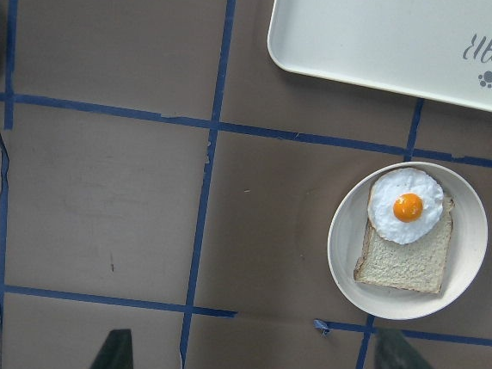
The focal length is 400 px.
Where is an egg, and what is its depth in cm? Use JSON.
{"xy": [404, 205], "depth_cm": 46.5}
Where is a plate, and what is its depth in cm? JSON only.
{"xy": [385, 302], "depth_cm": 51.0}
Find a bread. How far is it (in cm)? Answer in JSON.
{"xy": [412, 267], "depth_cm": 49.6}
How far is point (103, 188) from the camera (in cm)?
48.7
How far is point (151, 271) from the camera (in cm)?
50.9
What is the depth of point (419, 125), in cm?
48.3
